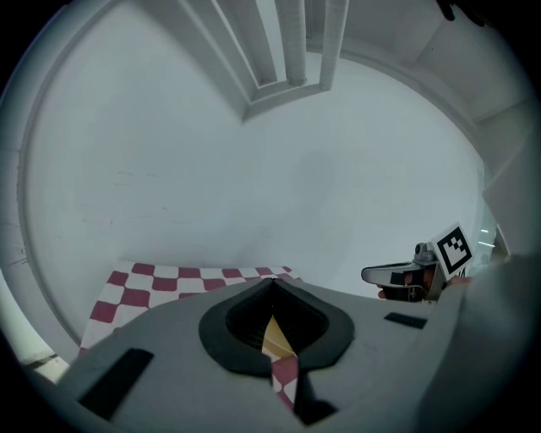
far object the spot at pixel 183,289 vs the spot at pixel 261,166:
The spot at pixel 261,166.
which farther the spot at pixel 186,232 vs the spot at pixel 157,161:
The spot at pixel 186,232.
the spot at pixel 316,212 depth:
28.2 inches.
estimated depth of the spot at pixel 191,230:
26.0 inches.
